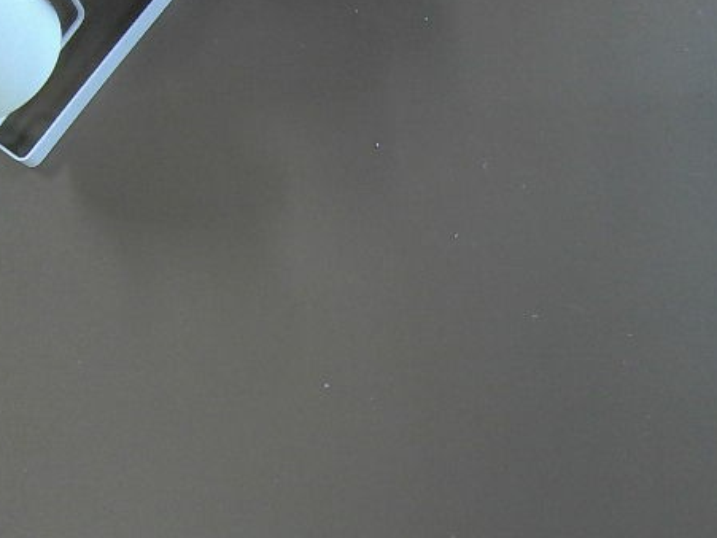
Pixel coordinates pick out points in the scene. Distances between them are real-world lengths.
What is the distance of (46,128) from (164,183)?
7.2cm

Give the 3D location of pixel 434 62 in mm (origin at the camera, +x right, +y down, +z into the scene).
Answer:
(43, -116, 417)

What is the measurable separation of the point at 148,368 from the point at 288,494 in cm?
10.0

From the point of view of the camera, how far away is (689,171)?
41.0cm

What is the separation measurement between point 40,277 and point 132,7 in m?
0.159

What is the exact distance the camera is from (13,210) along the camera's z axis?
405 millimetres

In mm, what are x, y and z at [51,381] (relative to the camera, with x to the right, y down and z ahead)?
(-164, 60, 394)

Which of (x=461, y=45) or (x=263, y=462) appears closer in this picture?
(x=263, y=462)

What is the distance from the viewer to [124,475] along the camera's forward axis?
1.275 feet

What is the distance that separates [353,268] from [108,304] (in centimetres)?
13.4

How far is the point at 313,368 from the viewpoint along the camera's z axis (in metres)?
0.396

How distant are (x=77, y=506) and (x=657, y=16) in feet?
1.366

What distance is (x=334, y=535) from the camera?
0.386 metres

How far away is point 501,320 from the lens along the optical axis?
0.400m

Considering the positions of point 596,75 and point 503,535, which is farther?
point 596,75

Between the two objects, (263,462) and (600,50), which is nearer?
(263,462)

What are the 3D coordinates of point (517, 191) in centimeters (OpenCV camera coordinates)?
(8.8, -4.3, 40.8)

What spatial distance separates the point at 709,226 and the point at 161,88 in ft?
1.027

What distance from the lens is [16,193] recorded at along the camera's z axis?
16.00 inches

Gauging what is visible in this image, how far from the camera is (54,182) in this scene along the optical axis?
0.407 m

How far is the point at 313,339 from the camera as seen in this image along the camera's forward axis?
15.67 inches
